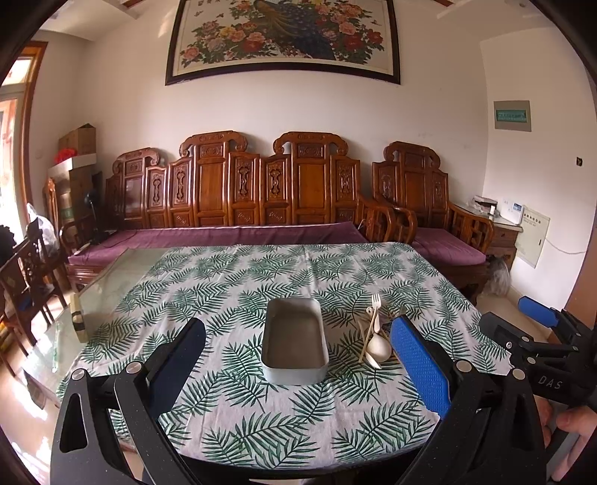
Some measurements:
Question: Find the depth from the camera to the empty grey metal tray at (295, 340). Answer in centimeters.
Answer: 48.6 centimeters

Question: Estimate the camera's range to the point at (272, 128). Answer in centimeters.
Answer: 144.3 centimeters

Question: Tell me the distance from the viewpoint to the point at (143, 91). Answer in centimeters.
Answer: 119.1 centimeters

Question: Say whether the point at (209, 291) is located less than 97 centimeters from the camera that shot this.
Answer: Yes

